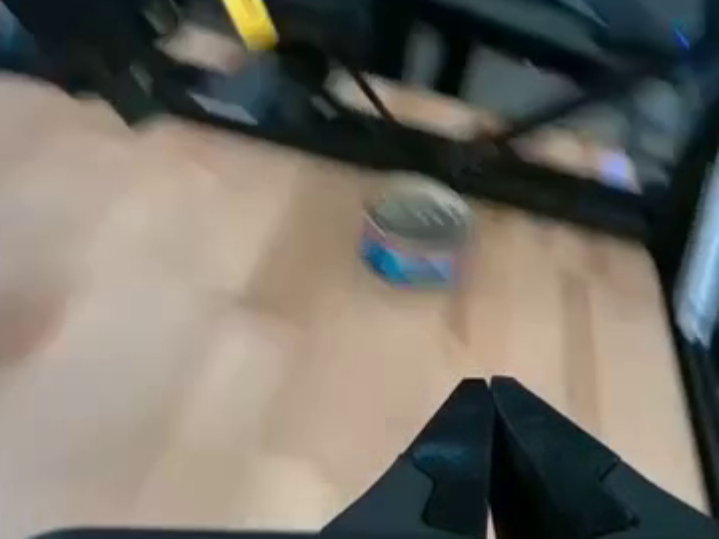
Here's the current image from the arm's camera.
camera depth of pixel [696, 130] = 51.0 centimeters
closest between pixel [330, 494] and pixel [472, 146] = pixel [330, 494]
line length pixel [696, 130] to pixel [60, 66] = 45.9 centimeters
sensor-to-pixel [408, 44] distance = 85.1 centimeters
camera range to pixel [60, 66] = 28.7 centimeters
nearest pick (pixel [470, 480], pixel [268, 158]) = pixel [470, 480]
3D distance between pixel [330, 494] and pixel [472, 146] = 33.3 centimeters
